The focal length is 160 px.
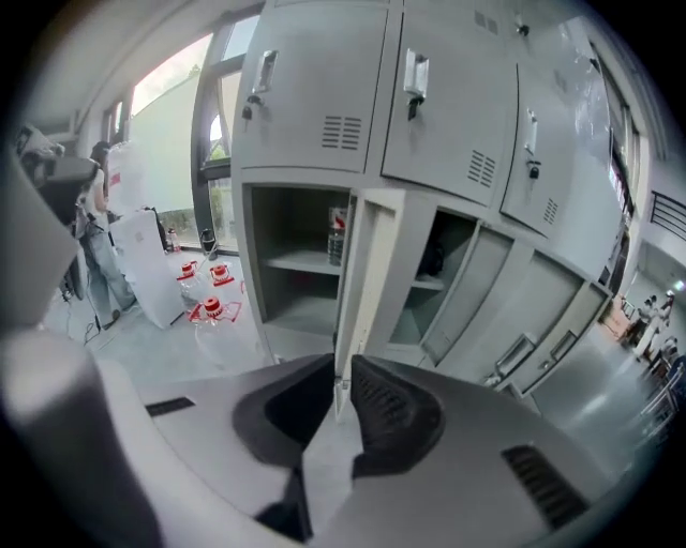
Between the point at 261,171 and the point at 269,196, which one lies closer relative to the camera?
the point at 261,171

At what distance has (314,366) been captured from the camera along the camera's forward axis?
8.5 cm

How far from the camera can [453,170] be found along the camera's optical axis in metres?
0.239

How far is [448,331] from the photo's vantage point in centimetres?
40.0

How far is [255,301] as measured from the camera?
0.433 m

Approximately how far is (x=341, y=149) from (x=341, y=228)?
7.09 inches

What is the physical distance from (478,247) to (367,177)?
0.290 m

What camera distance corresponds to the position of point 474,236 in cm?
29.7

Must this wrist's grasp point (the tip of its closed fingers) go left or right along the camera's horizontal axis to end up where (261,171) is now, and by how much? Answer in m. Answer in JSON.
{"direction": "left", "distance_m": 0.161}

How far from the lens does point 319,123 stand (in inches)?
8.90

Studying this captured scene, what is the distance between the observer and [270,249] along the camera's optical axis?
1.548ft

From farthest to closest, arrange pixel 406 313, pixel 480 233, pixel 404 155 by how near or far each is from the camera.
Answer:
pixel 406 313, pixel 480 233, pixel 404 155

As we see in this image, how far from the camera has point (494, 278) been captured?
26.3 centimetres

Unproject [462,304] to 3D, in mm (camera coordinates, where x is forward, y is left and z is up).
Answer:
(357, -301, -79)

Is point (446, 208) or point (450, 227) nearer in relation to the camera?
point (446, 208)

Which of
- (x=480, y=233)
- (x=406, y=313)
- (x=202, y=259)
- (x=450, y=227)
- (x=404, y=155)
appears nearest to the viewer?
(x=404, y=155)

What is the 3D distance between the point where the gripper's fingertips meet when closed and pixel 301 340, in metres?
0.455

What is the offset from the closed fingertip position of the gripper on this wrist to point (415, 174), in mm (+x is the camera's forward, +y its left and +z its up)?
(144, -133, 231)

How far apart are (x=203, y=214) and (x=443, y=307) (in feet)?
5.448

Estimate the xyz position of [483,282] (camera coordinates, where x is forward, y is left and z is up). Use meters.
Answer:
(0.292, -0.306, -0.018)

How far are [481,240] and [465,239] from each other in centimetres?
5.5

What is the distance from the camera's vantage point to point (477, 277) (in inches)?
12.22

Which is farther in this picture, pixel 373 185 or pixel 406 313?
pixel 406 313

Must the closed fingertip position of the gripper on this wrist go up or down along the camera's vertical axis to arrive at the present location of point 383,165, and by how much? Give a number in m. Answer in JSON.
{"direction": "up", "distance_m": 0.250}

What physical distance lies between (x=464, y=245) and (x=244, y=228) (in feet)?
1.750

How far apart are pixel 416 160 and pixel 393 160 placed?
0.134 ft

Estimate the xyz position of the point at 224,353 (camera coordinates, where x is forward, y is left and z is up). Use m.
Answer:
(0.561, 0.518, -0.346)
